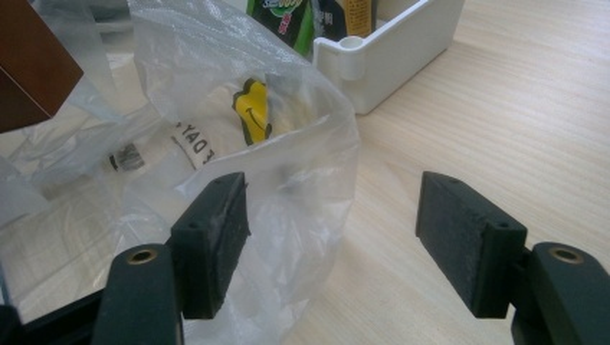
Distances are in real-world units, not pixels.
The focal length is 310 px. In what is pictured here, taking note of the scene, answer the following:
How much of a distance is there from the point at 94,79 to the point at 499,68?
0.358m

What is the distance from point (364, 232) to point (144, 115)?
0.759 feet

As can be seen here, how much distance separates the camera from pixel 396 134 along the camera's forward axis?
263mm

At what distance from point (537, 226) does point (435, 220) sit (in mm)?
151

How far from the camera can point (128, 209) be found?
0.830 feet

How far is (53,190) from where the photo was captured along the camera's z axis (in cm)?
27.7

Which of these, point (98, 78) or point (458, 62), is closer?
point (98, 78)

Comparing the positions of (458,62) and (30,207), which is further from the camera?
(458,62)

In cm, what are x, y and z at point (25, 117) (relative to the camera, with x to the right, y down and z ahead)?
(-15.3, -3.0, 17.0)

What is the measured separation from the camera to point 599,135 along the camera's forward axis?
0.760 feet

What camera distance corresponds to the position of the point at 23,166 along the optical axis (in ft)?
0.882

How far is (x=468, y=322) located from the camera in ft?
0.555

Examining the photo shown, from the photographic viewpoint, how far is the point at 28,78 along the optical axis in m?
0.164

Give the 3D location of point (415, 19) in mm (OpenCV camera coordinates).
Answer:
(86, -119, 241)

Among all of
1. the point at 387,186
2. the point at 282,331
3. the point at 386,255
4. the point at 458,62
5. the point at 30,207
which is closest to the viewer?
the point at 282,331

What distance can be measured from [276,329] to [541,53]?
1.123 ft

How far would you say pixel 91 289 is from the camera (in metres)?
0.215

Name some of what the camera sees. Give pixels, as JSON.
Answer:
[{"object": "plastic bag", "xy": [288, 178]}]
